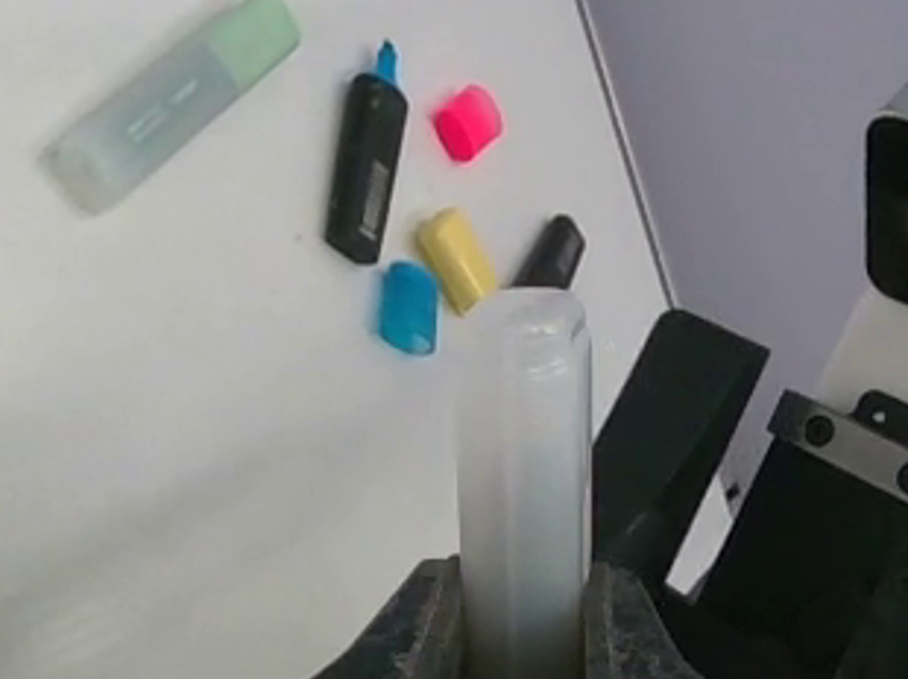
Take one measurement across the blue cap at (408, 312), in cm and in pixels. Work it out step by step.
Real size ≈ 3.6 cm
Edge pixels: (408, 261), (408, 352)
Size in pixels = 352 - 261 = 91 px
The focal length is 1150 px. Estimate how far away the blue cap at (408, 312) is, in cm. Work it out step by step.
Depth = focal length × real size / size in pixels = 1150 × 3.6 / 91 = 45.5 cm
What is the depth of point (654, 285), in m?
0.665
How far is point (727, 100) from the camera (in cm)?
68.5
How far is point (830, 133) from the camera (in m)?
0.667
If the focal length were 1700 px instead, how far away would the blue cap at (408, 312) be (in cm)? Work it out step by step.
Depth = focal length × real size / size in pixels = 1700 × 3.6 / 91 = 67.3 cm
